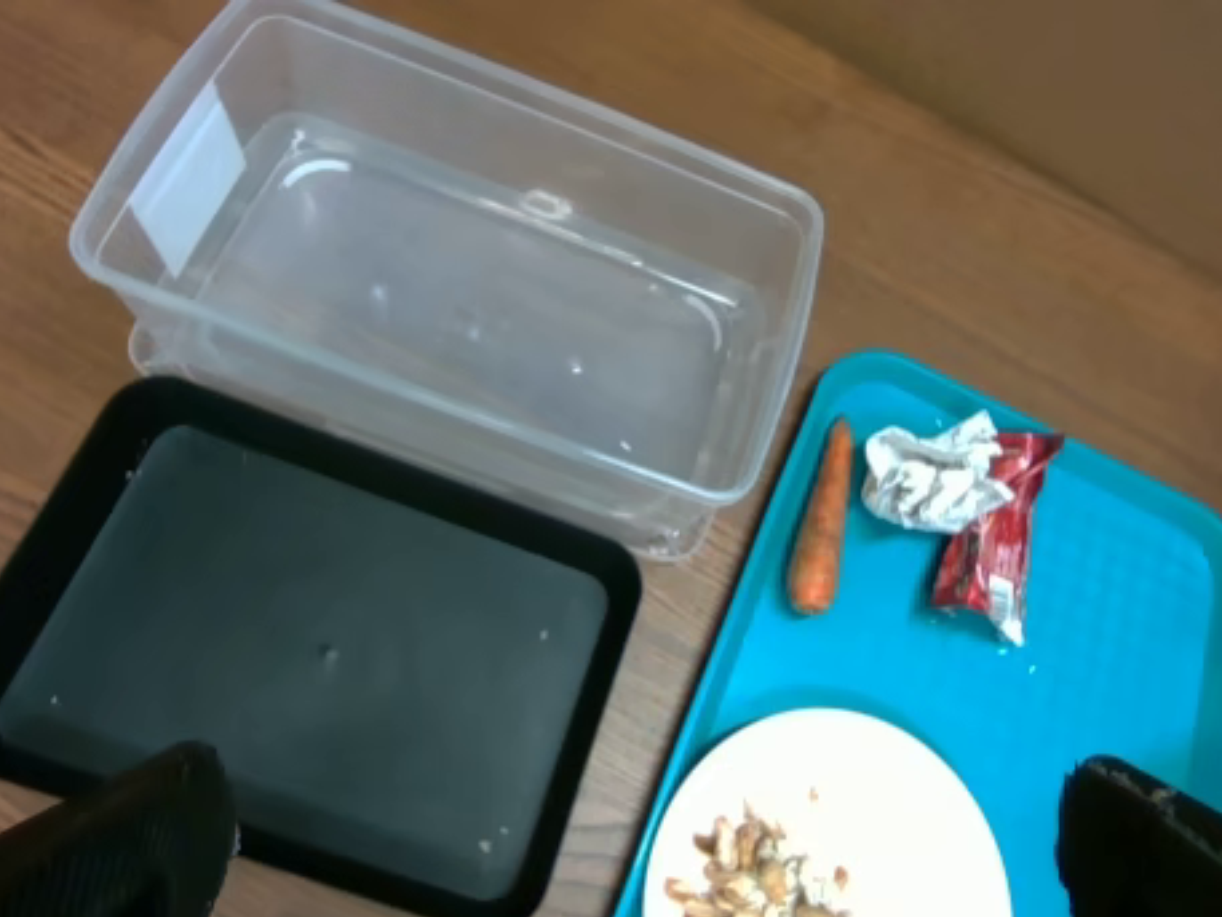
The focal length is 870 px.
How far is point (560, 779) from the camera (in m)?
0.422
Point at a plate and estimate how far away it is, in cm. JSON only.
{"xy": [835, 773], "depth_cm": 45.4}
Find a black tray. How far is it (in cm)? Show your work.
Pixel: (276, 600)
Opposite edges: (15, 554), (589, 741)
Apparent size = √((589 − 15)² + (741 − 554)²) = 604 px
Real size ≈ 27.4 cm
Depth = focal length × real size ÷ apparent size = 870 × 27.4 ÷ 604 = 39.5 cm
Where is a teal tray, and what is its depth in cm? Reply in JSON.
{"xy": [1119, 683], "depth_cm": 51.5}
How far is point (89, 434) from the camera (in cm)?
40.4
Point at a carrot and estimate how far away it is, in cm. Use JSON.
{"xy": [827, 503], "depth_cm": 49.0}
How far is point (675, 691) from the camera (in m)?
0.455
